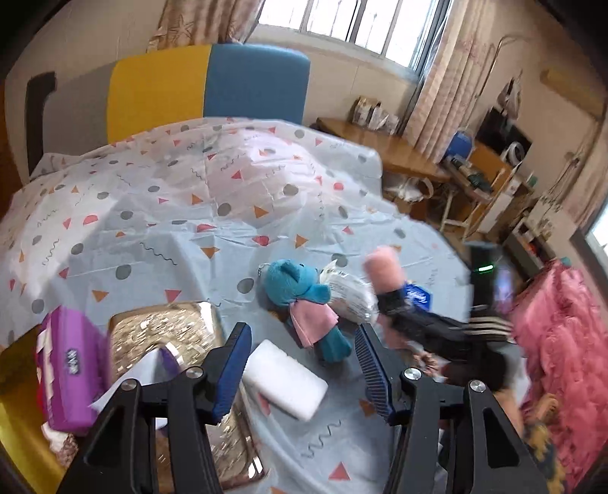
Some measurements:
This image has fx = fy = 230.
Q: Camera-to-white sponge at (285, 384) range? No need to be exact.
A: 236 millimetres or so.
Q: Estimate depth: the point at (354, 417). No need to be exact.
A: That's 244 millimetres.
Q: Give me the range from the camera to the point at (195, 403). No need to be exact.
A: Depth: 64 millimetres.
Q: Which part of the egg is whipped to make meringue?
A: The egg white
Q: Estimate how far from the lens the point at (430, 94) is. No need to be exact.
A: Roughly 894 millimetres.
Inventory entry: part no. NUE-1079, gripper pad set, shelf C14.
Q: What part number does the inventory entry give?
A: The part number is NUE-1079.
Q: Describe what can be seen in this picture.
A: A black gripper with blue fingertips reaches over a patterned bed holding a blue plush toy, a white block and a shiny gold item, with a second gripper on the right and a cluttered desk by the window.
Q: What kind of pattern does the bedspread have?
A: Scattered dots, triangles and squiggles
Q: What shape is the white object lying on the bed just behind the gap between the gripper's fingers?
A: It is a rectangular block with rounded corners.
